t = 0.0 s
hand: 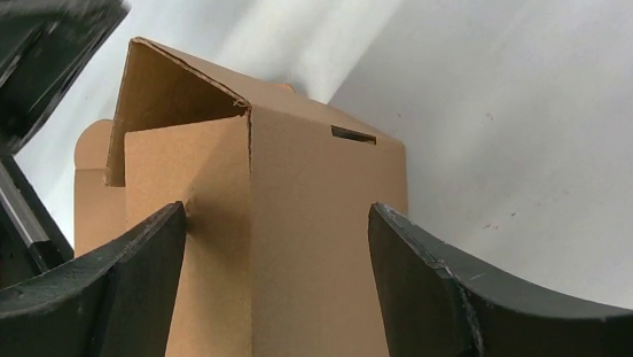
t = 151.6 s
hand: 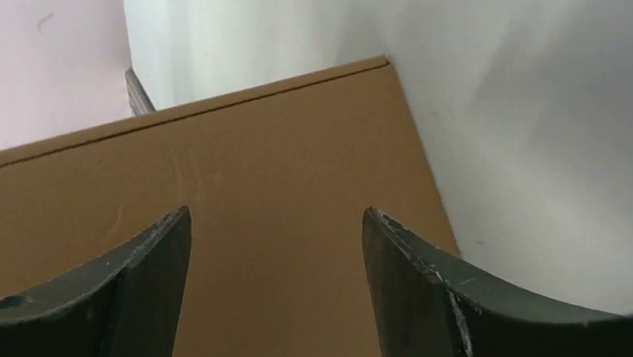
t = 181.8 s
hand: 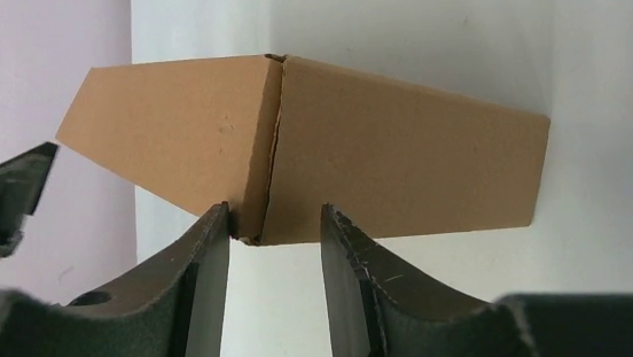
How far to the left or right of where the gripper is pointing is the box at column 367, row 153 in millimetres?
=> 34 mm right or so.
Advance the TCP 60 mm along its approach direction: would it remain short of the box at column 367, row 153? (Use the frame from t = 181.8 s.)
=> No
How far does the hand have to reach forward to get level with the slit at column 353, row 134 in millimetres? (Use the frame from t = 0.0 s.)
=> Around 68 mm forward.
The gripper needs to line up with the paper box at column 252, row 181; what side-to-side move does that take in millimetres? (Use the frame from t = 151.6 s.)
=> About 10 mm left, I think.
